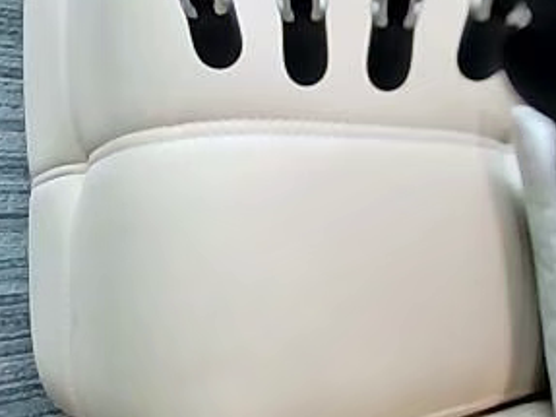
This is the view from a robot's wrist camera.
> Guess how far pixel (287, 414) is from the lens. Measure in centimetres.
Close to 35.4 cm.
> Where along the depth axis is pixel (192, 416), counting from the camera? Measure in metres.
That's 0.350 m.
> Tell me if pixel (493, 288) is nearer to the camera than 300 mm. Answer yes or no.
No
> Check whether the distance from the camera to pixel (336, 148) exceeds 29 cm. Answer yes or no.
Yes
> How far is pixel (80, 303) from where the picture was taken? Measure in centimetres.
Around 41.4 cm.
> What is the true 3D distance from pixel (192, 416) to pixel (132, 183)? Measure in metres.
That's roughly 0.132 m.
